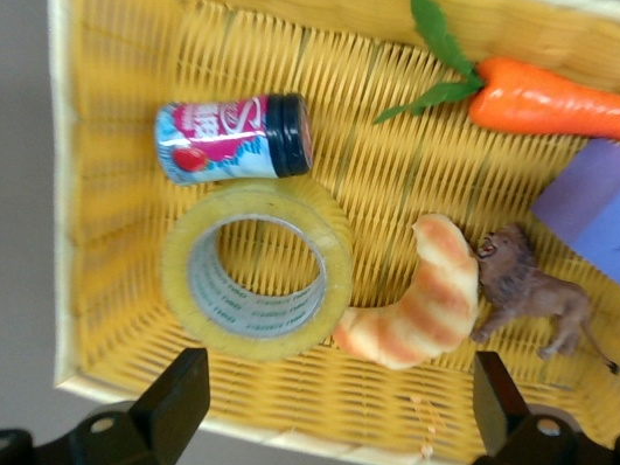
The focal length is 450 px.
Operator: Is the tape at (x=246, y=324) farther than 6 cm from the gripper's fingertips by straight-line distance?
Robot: yes
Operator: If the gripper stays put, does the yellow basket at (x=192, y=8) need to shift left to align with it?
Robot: no
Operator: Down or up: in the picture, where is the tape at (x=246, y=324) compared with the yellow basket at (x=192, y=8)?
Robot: down
